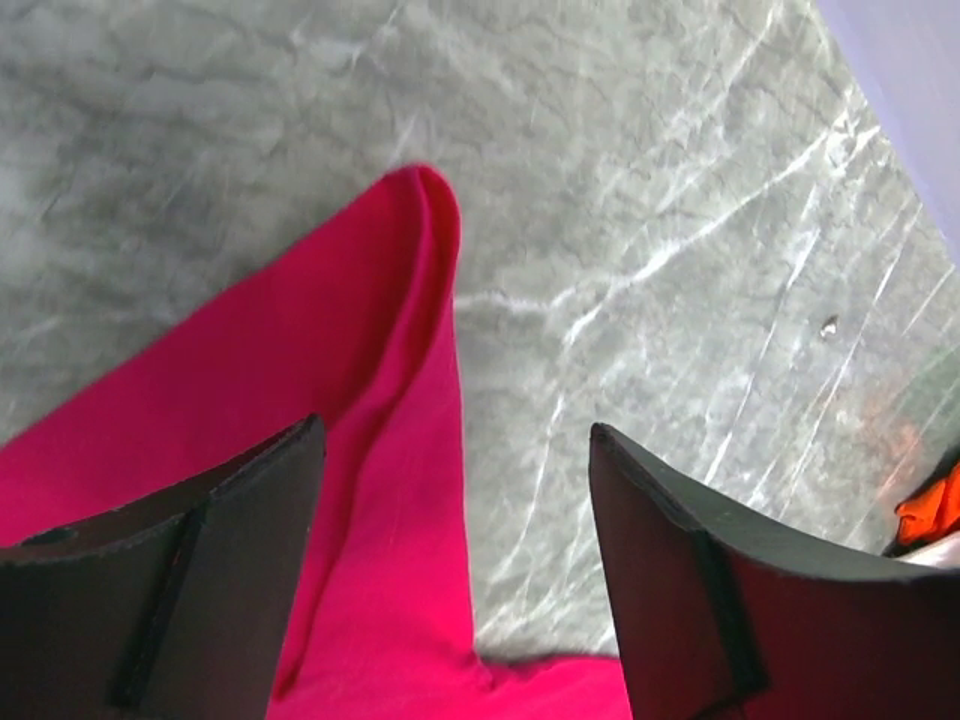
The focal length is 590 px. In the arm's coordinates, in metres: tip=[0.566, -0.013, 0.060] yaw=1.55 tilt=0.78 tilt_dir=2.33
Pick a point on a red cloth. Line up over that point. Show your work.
Red cloth: pixel (338, 333)
Going straight down, the gripper lands at: (394, 389)
Offset right in the picture ≈ -0.014 m
Offset up in the picture ≈ 0.020 m
Picture right, in the arm's axes = (cos(yaw), sin(yaw)) = (cos(1.55), sin(1.55)) = (0.021, 1.000)
Picture up, in the arm's axes = (-sin(yaw), cos(yaw)) = (-1.000, 0.021)
Move = offset right × picture right + offset up × picture up = -0.014 × (0.021, 1.000) + 0.020 × (-1.000, 0.021) = (-0.020, -0.014) m
Target = tip + move = (0.566, -0.013) + (-0.020, -0.014) = (0.546, -0.027) m
Distance to move = √((-0.020)² + (-0.014)²) = 0.024 m
Lined up before the move (within 0.02 m)? 0.024 ≥ 0.02, so no
